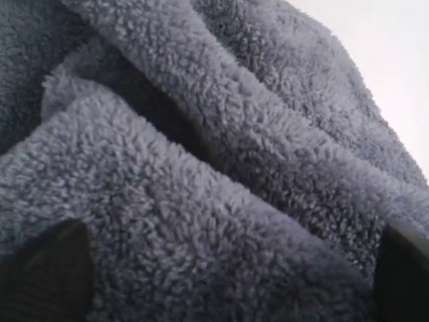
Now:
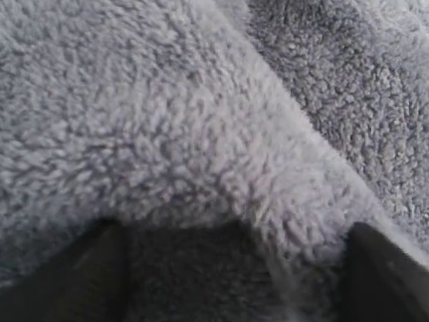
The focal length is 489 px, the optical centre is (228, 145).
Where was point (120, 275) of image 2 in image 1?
on the gripper
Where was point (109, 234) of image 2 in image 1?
on the gripper
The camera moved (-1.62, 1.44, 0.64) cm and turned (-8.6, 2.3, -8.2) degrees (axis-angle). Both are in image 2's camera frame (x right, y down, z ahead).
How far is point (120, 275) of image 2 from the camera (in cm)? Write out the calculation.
Same point in image 1: it moves with the camera, so can't triangulate
Depth ~ 11.4 cm
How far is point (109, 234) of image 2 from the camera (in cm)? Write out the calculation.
Same point in image 1: it moves with the camera, so can't triangulate
Depth ~ 10.6 cm
